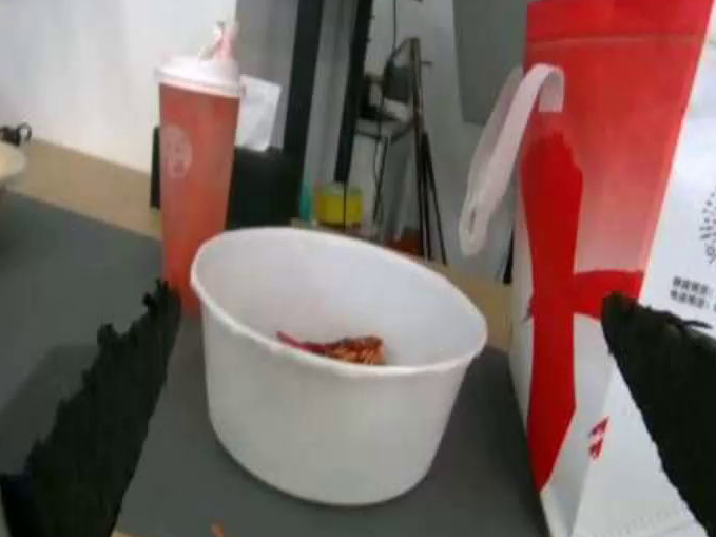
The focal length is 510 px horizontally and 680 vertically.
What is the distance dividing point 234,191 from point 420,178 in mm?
2248

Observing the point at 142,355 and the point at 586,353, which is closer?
the point at 142,355

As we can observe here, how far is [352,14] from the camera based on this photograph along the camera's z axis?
1477 mm

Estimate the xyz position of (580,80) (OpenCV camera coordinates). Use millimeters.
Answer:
(146, -92, 341)

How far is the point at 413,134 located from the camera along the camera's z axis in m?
2.849

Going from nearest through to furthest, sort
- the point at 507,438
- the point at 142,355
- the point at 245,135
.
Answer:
the point at 142,355 < the point at 507,438 < the point at 245,135

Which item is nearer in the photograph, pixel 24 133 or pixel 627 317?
pixel 627 317

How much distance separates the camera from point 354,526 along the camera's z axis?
34.4cm

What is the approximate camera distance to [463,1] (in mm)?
2009

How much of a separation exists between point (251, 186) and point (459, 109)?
94.56 inches

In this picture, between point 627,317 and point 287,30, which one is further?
point 287,30

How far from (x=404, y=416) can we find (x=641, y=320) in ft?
0.749

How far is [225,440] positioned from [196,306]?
20.6 cm

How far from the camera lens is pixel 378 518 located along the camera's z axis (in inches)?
14.05

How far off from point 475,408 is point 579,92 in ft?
0.836

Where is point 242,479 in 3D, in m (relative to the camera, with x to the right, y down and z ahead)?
(-0.084, 0.114, 0.361)

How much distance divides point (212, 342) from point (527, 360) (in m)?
0.243

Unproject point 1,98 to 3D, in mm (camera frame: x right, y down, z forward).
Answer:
(-725, -258, 1035)

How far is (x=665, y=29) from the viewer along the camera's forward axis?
0.297 metres

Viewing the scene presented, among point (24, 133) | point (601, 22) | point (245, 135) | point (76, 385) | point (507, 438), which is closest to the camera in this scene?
point (76, 385)

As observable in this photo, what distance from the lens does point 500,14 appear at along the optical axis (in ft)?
6.107

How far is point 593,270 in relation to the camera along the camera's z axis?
0.329 m

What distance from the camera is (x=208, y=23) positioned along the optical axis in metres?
0.923
